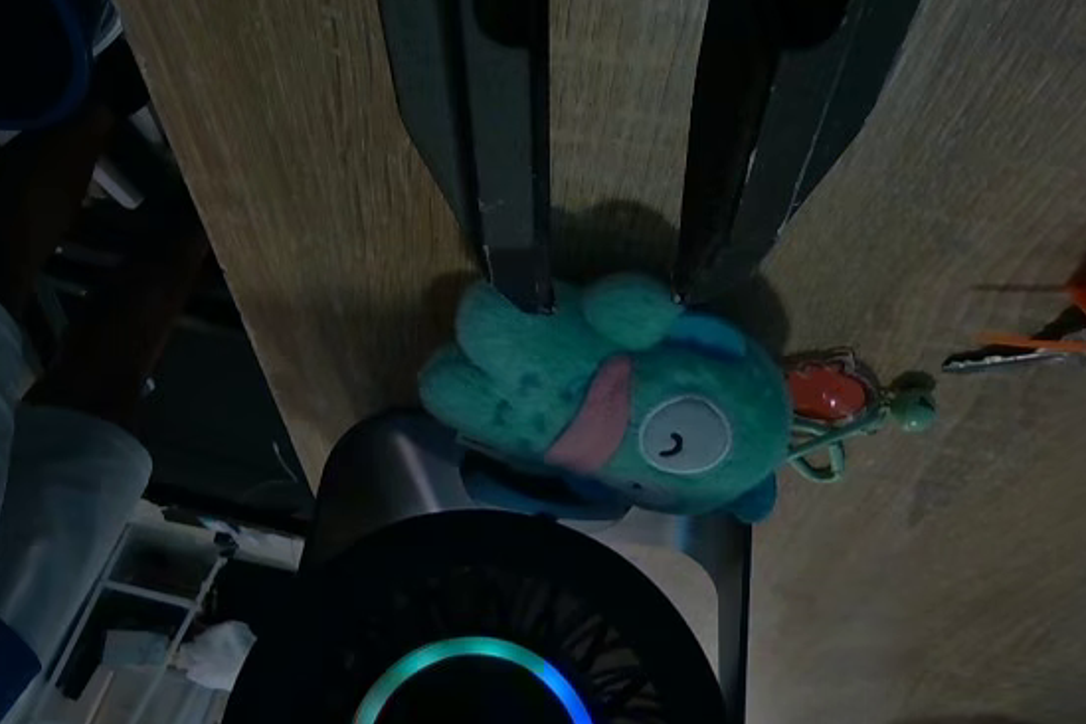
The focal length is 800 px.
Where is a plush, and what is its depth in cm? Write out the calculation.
Pixel: (643, 398)
Edges: (458, 325), (787, 444)
Size in pixels = sqrt((787 - 458)^2 + (444 - 325)^2) = 350 px
True size ≈ 9.1 cm
Depth = focal length * true size / size in pixels = 800 * 9.1 / 350 = 20.8 cm
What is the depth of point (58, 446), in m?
0.864
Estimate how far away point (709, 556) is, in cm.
26.8
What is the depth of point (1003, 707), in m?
0.456
